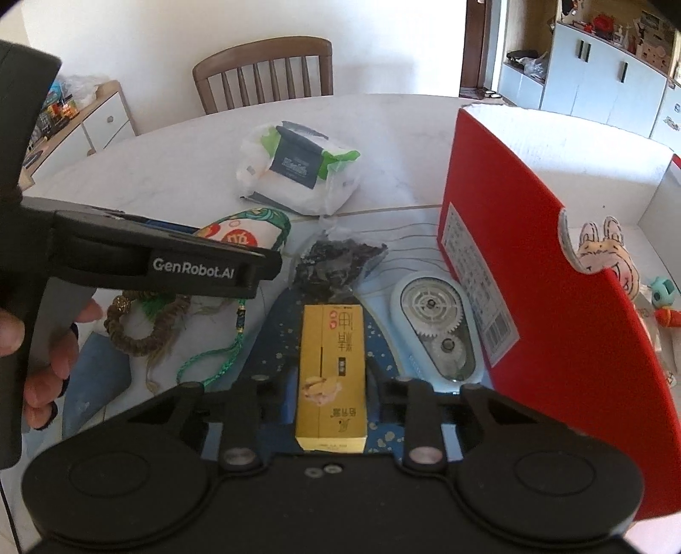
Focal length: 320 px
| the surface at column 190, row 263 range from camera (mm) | 104 |
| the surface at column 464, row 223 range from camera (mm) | 175 |
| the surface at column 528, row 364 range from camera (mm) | 125 |
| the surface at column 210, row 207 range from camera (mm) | 276 |
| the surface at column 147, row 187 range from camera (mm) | 317 |
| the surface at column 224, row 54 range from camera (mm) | 743 |
